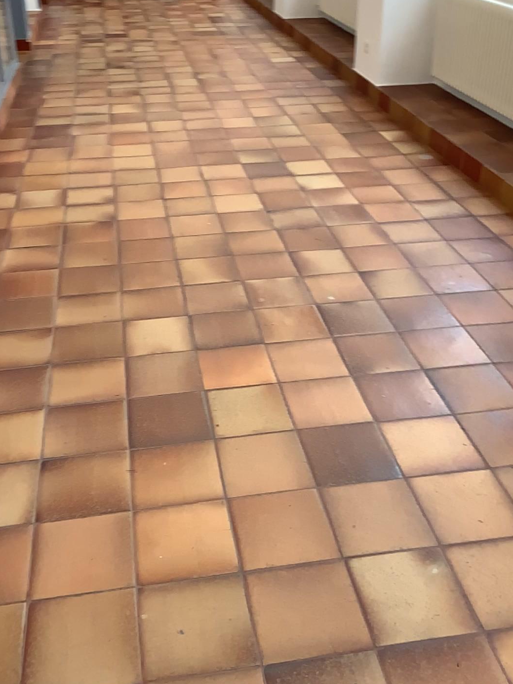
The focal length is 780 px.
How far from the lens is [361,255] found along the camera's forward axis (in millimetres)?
3427

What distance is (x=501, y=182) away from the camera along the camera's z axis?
408cm

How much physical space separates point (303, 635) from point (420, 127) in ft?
12.8

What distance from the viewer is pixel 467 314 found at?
2986mm

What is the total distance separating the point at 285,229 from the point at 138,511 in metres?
1.93

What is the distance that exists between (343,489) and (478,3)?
3.50m

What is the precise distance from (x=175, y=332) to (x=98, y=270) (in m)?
0.65

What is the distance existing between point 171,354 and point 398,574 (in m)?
1.17

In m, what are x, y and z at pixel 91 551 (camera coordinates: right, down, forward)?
(-0.41, 0.52, 1.94)

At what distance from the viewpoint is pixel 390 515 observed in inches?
80.9

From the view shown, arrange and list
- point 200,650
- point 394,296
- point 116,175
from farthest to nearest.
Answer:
point 116,175
point 394,296
point 200,650

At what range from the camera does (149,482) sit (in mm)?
2168

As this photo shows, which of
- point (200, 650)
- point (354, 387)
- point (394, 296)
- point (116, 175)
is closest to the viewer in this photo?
point (200, 650)

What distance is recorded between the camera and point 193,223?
375 cm

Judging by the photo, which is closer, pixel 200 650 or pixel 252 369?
pixel 200 650

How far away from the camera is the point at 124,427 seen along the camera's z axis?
2.38 m

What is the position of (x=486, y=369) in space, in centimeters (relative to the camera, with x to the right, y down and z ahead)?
(78, 9, 266)

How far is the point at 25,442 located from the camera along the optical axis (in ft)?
7.58

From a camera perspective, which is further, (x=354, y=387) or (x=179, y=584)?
(x=354, y=387)

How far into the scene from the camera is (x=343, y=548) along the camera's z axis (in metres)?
1.96

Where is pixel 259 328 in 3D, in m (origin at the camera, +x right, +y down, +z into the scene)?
(0.01, -0.05, 2.88)

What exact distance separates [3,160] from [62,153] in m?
0.35
